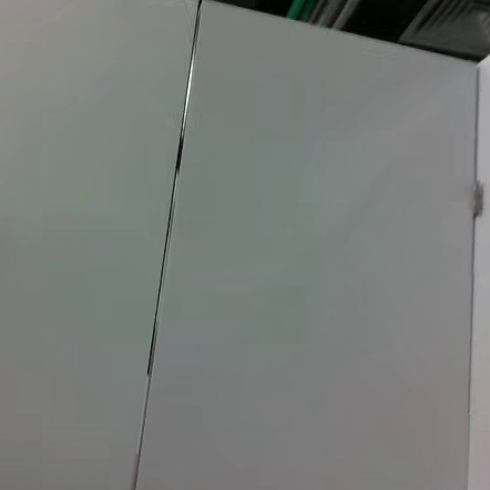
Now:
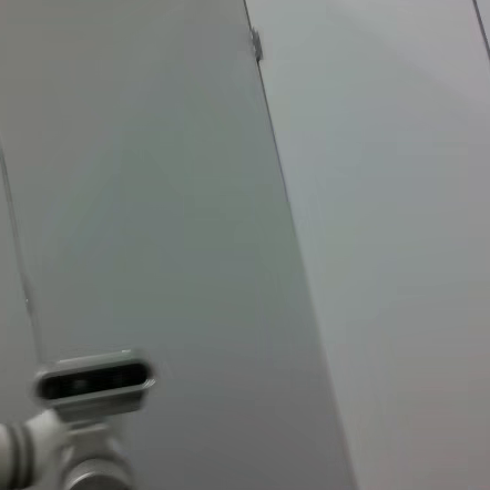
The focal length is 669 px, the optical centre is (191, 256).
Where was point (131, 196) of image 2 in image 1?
[286, 329]
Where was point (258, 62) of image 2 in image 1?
[475, 218]
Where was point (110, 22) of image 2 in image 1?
[318, 141]
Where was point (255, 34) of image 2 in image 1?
[479, 187]
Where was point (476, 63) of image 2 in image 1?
out of view
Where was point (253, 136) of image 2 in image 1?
[446, 299]
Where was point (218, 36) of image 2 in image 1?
[435, 180]
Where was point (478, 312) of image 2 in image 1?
out of view
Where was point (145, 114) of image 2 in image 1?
[328, 245]
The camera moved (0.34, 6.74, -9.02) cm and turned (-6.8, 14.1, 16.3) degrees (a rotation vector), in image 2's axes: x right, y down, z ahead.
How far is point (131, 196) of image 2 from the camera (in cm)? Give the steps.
Match in image 1: (286, 329)
Lens distortion: small
Corrected for the turn = (286, 329) rotated by (6.8, -14.1, -16.3) degrees = (128, 244)
Shift in y = 244 - 196 = 48 px
Pixels from centre = 244 - 256 = -12 px
Depth = (focal length × move down - pixels from centre × move ahead) / shift = (669 × 6.74 - (-12) × (-9.02)) / 48 = (4509.06 - 108.24) / 48 = 4400.82 / 48 = 91.7 cm
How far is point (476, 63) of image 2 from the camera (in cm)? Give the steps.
Match in image 1: out of view, so can't triangulate
Estimated depth ≈ 70.1 cm
